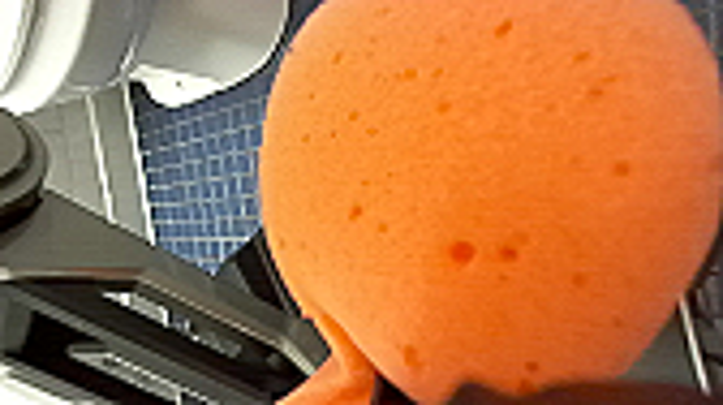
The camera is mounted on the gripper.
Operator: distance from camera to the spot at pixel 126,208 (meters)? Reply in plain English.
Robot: About 1.109 meters from the camera.
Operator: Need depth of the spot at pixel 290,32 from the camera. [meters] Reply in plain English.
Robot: It's about 0.750 meters away.
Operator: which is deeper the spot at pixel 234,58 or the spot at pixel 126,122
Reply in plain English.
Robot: The spot at pixel 126,122, by depth.
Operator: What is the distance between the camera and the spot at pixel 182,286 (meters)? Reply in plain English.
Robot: Estimated at 0.289 meters.
